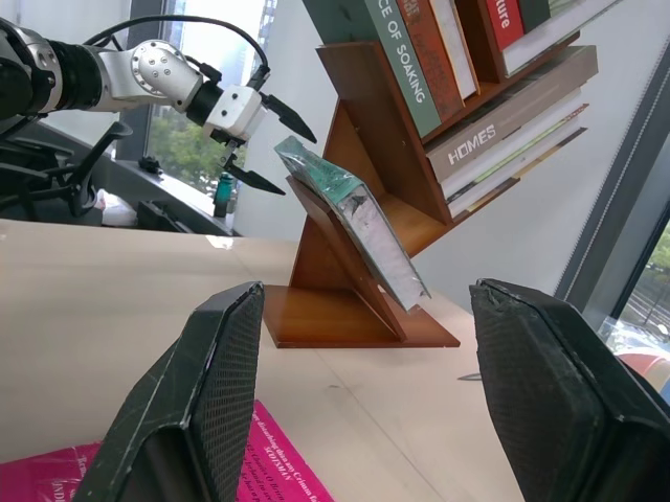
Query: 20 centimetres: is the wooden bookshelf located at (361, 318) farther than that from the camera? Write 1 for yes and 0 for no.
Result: 1
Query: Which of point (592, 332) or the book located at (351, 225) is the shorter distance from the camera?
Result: point (592, 332)
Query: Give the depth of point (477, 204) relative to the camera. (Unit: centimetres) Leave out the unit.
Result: 50.1
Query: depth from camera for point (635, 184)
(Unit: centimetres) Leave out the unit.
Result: 74.1
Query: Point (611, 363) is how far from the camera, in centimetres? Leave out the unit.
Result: 6.3
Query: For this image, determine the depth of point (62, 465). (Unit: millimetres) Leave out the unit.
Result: 248
